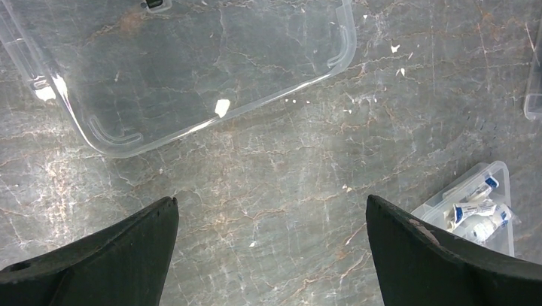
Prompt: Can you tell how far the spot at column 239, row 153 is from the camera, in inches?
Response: 10.5

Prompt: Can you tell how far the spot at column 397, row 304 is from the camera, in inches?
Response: 4.3

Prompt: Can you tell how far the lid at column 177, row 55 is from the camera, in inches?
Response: 9.1

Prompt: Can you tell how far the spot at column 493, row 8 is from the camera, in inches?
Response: 14.1

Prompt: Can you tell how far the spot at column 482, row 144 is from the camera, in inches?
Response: 15.9

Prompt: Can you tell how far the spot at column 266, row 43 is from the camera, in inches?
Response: 10.1

